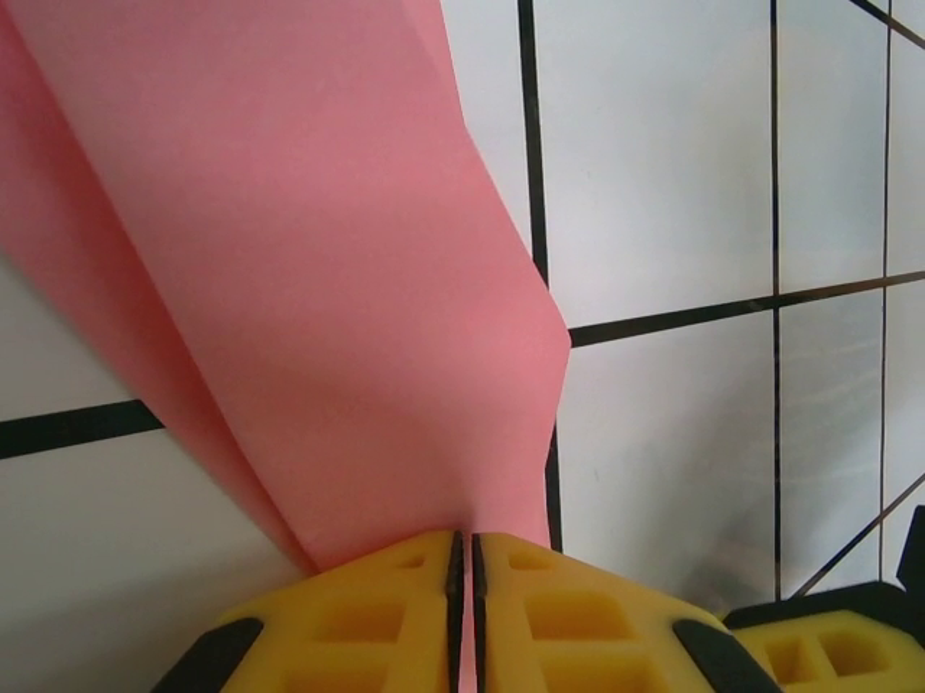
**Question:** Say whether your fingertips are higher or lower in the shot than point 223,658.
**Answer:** higher

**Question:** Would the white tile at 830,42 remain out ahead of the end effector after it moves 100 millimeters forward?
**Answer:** yes

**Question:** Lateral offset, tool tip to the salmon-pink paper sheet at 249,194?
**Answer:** left by 1 inch

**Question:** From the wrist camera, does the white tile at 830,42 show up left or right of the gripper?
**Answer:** right

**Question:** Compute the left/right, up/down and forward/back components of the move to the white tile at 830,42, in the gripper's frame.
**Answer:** right by 119 millimeters / up by 80 millimeters / forward by 143 millimeters

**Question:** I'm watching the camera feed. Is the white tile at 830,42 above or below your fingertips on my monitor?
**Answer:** above

